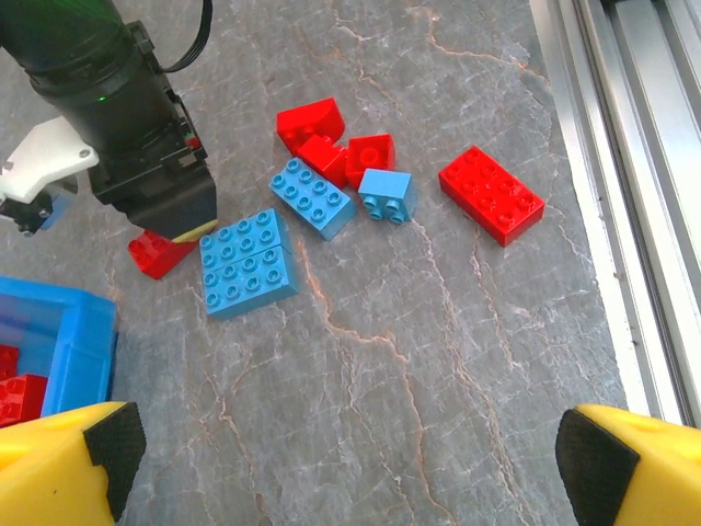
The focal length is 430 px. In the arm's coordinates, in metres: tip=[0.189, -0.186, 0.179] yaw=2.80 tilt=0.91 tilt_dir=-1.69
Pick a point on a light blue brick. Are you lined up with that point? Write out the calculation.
Light blue brick: at (318, 202)
Spot straight below the gripper: (438, 446)
Error right in the picture: about -0.068 m
Error up in the picture: about 0.161 m
Picture right, in the arm's axes = (cos(yaw), sin(yaw)) = (cos(2.80), sin(2.80)) = (-0.942, 0.335)
Picture up, in the arm's axes = (-sin(yaw), cos(yaw)) = (-0.335, -0.942)
Move = error right * picture right + error up * picture up = -0.068 * (-0.942, 0.335) + 0.161 * (-0.335, -0.942) = (0.010, -0.174) m
New position = tip + move = (0.189, -0.186) + (0.010, -0.174) = (0.199, -0.360) m
Length of the move = sqrt(0.010^2 + (-0.174)^2) = 0.174 m
Lined up (within 0.02 m)? 0.174 >= 0.02, so no
